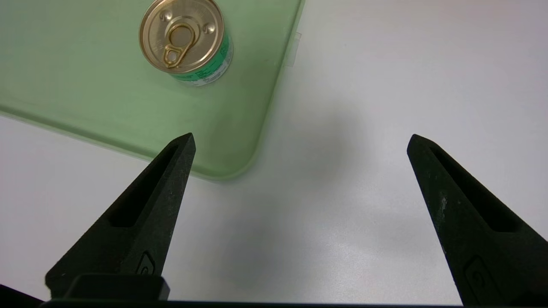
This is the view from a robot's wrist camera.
1. What's the depth to pixel [422, 212]? Reply in plain English.
Maybe 21 centimetres.
2. If you stretched a string from the can at [184, 39] straight to pixel [259, 70], how long would it be? Reply in plain English.
About 6 centimetres apart.
3. At what distance from the camera does pixel [387, 192] appear? Reply in plain English.
22 centimetres or so.
